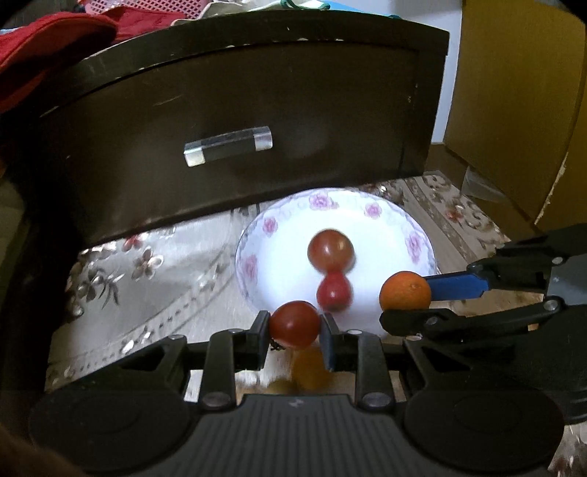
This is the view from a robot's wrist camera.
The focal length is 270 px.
Say the depth of the orange at 404,291. Answer in cm. Just the number.

16.0

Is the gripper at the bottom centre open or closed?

It is closed around a round red object.

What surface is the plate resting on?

It rests on a pale cloth with a floral pattern and a beaded-looking trim.

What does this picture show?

A black gripper holds a round red item that looks like a tomato in front of a white flower-rimmed plate with more round, reddish items on it, with another black gripper at the right.

